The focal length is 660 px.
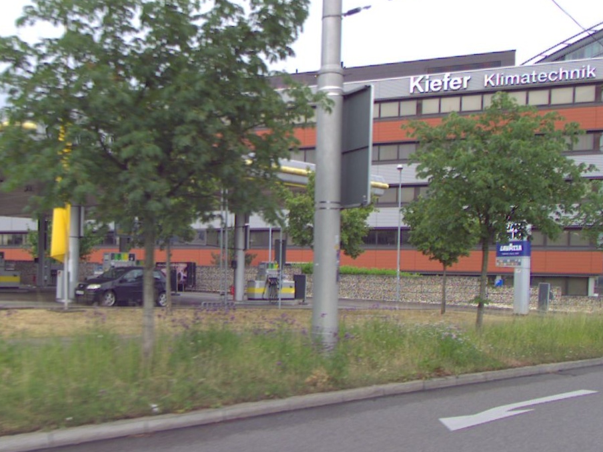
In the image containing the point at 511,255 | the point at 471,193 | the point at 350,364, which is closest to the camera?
the point at 350,364

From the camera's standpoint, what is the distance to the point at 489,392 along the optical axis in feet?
35.5

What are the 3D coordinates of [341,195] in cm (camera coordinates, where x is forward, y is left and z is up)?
(1217, -66, 51)

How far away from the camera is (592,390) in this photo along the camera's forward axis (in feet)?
37.7

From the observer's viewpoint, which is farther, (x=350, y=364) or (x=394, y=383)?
(x=350, y=364)

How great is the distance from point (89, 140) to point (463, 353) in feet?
26.8

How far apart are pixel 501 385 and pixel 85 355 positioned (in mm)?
7097

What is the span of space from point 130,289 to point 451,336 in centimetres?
1355

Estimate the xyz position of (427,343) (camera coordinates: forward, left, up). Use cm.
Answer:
(1349, -239, -223)

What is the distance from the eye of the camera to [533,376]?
1327 centimetres

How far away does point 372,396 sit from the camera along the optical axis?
9.83m

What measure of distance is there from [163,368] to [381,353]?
4.44 m

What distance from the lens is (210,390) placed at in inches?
319

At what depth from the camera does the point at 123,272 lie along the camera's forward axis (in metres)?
23.3

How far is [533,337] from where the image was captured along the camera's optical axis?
655 inches

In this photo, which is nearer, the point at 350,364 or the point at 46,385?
the point at 46,385

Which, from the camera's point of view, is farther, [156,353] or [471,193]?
[471,193]

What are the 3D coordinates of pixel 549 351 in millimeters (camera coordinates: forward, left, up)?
(15442, -5229, -2637)

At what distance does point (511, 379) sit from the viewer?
42.4ft

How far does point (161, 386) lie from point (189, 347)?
90 cm

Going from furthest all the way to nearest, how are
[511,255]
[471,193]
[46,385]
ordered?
[511,255]
[471,193]
[46,385]

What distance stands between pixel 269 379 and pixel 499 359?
632 cm

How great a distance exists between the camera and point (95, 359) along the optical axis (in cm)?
798
